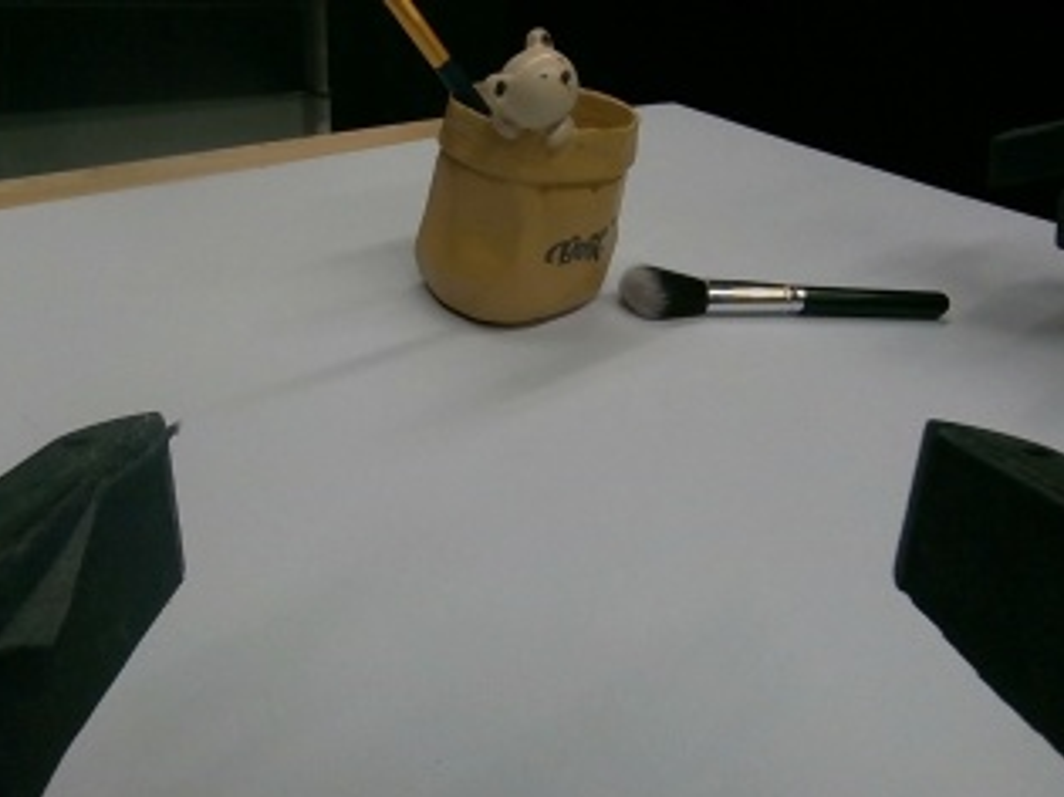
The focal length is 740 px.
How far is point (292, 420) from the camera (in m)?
0.236
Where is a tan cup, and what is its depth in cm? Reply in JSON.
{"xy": [515, 244], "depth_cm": 27.4}
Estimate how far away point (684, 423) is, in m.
0.255
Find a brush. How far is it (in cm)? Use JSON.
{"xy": [663, 295], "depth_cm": 30.7}
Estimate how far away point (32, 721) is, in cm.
6.1
